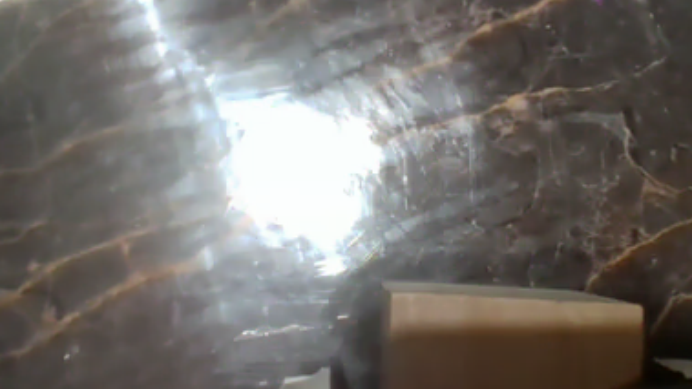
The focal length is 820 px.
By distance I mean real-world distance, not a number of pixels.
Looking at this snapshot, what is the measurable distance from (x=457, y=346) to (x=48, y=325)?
13.1cm

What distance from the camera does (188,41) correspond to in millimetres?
256

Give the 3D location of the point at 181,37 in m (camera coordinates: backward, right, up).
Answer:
(-0.256, -0.051, 0.049)

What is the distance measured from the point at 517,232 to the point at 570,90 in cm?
4.7

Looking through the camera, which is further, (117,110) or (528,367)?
(117,110)

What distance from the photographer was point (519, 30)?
0.256 meters

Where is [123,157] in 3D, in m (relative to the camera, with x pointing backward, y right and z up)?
(-0.253, -0.068, 0.011)

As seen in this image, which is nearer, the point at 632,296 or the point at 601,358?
the point at 601,358

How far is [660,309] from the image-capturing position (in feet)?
0.816

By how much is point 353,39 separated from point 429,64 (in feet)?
0.082

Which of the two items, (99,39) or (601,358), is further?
(99,39)

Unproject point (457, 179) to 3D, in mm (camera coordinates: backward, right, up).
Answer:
(-252, 34, 4)

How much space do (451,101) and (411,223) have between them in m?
0.040

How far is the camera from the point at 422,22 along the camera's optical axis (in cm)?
25.7

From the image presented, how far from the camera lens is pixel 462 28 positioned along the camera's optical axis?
256mm

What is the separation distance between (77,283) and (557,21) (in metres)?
0.167

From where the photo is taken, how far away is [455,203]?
0.826 ft

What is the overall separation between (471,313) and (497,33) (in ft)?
0.352

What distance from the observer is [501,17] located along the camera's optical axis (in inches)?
10.10

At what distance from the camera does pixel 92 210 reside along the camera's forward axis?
0.251 metres

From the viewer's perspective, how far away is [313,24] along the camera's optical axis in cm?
25.7
